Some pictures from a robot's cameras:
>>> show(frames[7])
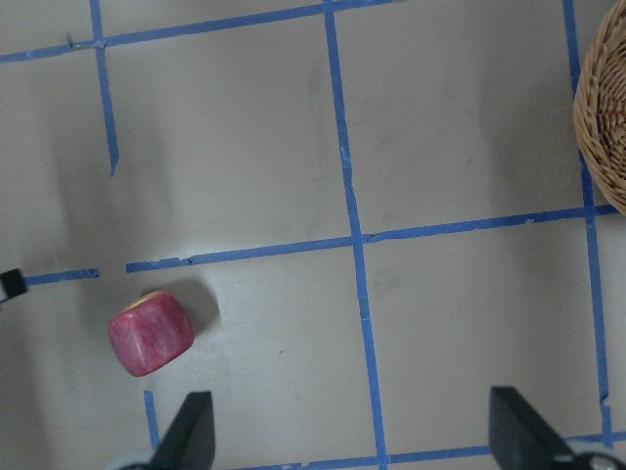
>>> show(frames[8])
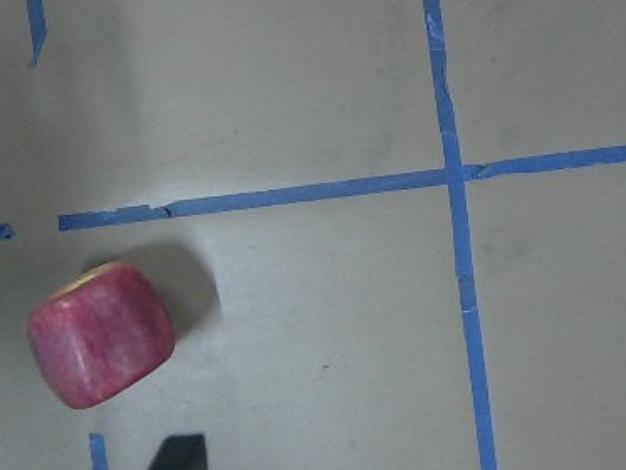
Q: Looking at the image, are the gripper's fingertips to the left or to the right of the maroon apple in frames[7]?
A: right
